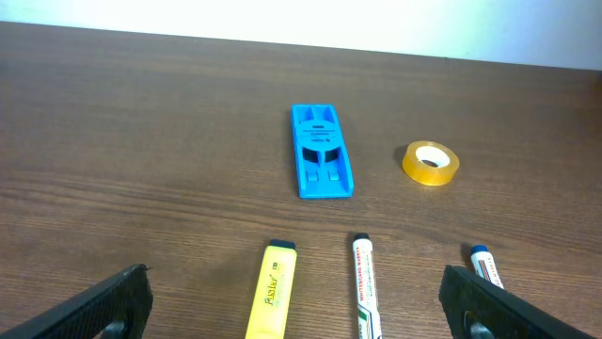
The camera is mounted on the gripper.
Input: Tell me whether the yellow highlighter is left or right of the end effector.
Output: Left
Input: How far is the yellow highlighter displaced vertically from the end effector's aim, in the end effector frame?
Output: Down 101 millimetres
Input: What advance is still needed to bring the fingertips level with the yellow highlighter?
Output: Approximately 99 millimetres
